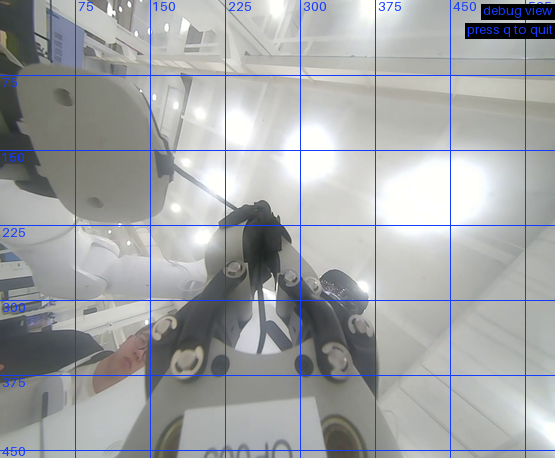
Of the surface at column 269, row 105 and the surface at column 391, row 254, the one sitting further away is the surface at column 269, row 105.
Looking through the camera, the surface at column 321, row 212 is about fifteen feet away.
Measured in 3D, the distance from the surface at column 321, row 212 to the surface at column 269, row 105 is nine feet.
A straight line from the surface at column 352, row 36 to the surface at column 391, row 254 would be fourteen feet long.
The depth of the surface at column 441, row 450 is twelve feet.
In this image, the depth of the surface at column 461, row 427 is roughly twelve feet.
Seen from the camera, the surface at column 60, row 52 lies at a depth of twelve feet.
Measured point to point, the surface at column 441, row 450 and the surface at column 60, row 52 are thirty-four feet apart.
